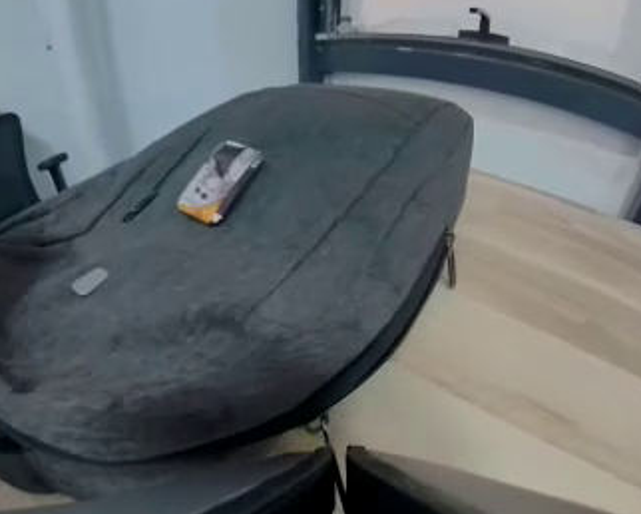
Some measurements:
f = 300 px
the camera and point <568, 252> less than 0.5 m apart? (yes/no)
Yes
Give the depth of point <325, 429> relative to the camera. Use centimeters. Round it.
12 cm
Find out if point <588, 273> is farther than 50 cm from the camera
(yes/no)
No
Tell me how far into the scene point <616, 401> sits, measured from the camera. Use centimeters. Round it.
11 cm
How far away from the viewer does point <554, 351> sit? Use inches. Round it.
6 in
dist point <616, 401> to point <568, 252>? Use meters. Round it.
0.16 m
